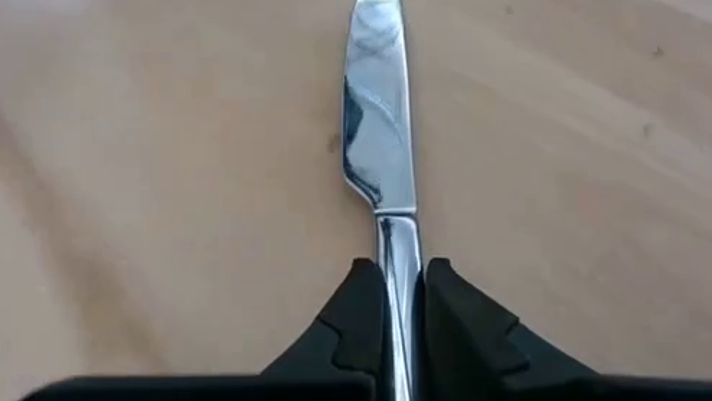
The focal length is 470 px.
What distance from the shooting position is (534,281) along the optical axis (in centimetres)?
10.9

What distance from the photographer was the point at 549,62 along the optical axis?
143 mm

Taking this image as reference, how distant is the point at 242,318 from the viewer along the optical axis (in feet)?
0.36

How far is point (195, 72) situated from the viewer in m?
0.16

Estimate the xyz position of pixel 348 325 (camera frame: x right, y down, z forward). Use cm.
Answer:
(-0.1, 1.9, 7.2)

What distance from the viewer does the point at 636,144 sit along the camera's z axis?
125mm

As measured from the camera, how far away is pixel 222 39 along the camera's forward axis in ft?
0.53

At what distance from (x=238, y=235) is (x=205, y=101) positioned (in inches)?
2.01

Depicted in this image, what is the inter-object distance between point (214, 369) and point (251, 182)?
50 mm

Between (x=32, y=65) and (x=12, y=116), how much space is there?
24 millimetres

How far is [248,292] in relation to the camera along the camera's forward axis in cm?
11.4

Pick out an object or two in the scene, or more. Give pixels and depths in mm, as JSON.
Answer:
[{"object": "knife", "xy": [376, 108], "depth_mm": 135}]

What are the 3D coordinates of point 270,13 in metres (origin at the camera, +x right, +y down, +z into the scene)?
(-0.031, -0.067, 0.167)

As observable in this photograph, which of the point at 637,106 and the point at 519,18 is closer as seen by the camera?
the point at 637,106

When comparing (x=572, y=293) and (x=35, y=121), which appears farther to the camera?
(x=35, y=121)

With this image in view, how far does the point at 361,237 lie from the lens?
0.12 m

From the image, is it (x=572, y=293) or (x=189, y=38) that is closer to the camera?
(x=572, y=293)
